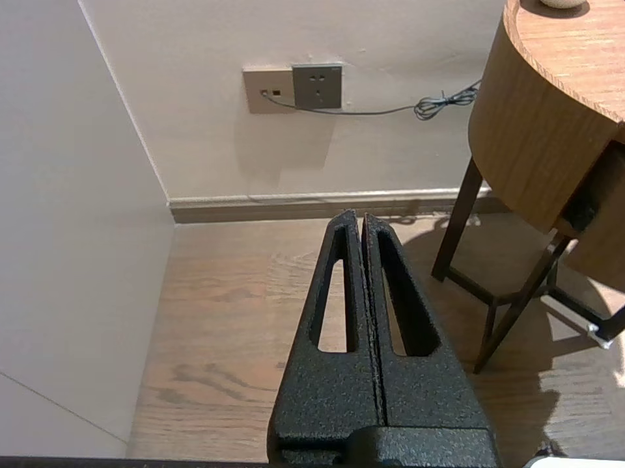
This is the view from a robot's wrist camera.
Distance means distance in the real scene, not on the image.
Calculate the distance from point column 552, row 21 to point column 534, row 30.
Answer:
1.3 inches
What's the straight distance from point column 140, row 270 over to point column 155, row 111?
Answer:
12.1 inches
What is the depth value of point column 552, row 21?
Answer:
18.1 inches
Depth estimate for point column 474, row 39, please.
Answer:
27.6 inches
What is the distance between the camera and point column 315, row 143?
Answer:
34.6 inches
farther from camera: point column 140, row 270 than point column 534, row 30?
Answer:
yes
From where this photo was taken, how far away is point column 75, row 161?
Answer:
24.2 inches
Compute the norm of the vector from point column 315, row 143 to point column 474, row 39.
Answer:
13.8 inches
